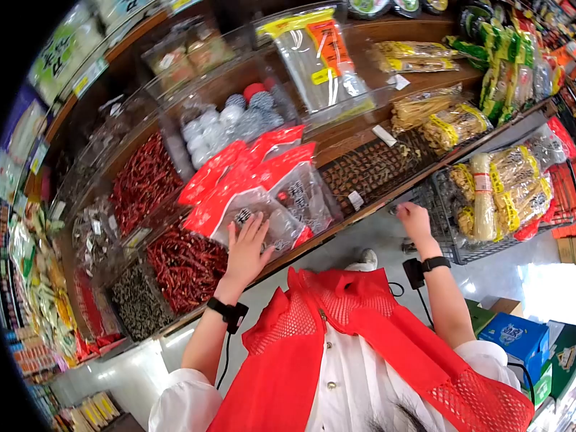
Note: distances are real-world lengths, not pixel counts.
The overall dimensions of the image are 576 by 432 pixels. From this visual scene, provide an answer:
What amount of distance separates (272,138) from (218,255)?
0.354m

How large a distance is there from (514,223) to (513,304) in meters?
1.431

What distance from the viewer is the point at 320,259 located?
4.317 ft

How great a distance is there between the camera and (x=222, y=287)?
15.70 inches

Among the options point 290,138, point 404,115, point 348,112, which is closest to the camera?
point 290,138

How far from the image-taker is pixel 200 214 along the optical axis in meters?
0.476

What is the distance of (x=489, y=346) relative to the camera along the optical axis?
0.511ft

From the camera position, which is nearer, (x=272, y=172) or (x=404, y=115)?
(x=272, y=172)

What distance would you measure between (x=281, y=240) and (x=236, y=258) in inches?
6.59

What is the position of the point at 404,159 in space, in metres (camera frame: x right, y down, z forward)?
(0.409, -0.213, 0.704)

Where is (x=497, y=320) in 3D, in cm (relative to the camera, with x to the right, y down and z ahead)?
(114.8, 58.2, 71.3)

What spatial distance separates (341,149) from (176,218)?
22.90 inches

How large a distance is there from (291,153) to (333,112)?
16.3cm

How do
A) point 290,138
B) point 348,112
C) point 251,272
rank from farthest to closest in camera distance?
point 348,112, point 290,138, point 251,272

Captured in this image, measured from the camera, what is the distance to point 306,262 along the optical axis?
1.332 meters

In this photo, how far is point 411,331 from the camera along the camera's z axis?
0.248m

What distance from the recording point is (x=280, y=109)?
61.4 cm

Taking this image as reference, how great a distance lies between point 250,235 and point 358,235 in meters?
1.019

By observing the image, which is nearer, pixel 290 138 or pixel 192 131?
pixel 290 138

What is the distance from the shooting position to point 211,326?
1.160 feet

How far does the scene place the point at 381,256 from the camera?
137.6 centimetres

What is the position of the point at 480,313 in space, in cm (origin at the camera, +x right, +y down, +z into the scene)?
(114.5, 58.9, 86.6)
